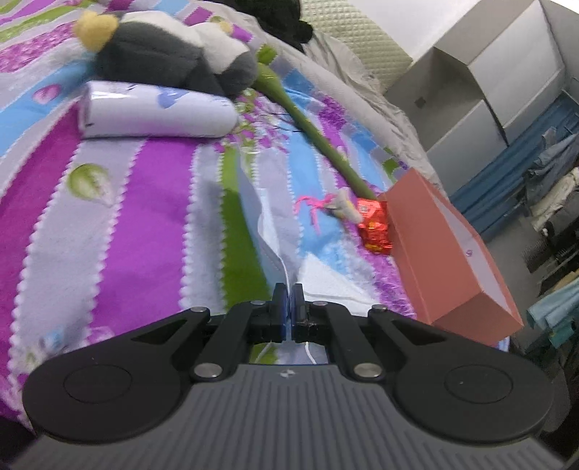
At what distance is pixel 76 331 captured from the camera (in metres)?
0.12

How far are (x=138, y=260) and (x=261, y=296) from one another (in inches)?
4.35

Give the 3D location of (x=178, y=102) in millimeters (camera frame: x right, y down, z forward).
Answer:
(-126, -142, 266)

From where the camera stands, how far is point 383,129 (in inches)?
31.60

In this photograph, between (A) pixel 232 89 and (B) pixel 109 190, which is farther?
(A) pixel 232 89

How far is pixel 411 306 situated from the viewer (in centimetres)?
37.0

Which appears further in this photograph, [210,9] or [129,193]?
[210,9]

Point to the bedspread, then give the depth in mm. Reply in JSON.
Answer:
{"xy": [152, 202], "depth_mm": 220}

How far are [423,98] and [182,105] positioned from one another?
246.7cm

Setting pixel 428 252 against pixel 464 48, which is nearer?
pixel 428 252

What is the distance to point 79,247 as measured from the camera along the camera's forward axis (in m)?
0.15

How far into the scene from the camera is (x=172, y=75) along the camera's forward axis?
0.950 feet

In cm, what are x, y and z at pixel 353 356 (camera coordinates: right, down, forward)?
(1.7, 3.4, 6.4)

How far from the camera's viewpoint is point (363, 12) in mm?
1481

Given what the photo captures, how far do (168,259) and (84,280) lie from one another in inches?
2.82

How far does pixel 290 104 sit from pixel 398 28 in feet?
6.28

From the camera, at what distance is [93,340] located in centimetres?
12.7

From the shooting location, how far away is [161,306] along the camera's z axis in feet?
0.56
